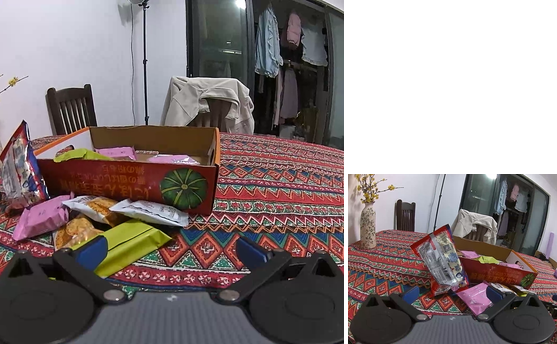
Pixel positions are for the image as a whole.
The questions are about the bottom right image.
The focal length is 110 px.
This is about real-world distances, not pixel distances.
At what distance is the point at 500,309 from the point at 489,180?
2417 millimetres

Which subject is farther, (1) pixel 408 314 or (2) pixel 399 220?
(2) pixel 399 220

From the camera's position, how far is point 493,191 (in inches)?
67.78

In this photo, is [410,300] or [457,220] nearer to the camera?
[410,300]

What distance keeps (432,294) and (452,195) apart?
1885mm

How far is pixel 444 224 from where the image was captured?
183.8 centimetres

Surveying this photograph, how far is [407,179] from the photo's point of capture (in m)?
0.690

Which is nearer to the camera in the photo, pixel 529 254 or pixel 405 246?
pixel 405 246

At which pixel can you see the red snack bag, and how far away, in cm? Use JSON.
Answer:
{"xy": [442, 261], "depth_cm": 21.9}

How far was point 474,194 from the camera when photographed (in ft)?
5.890

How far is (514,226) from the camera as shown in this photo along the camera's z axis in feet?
11.494

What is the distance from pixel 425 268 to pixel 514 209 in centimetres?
371.7

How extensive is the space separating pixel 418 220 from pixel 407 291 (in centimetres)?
139.0

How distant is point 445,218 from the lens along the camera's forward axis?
1802mm

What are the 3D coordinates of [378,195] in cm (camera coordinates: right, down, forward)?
(-33.1, -28.2, 31.7)

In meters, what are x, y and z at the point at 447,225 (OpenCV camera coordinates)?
(-0.011, -0.079, 0.239)

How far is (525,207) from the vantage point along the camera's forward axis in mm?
2378

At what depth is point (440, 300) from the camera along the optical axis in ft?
0.679
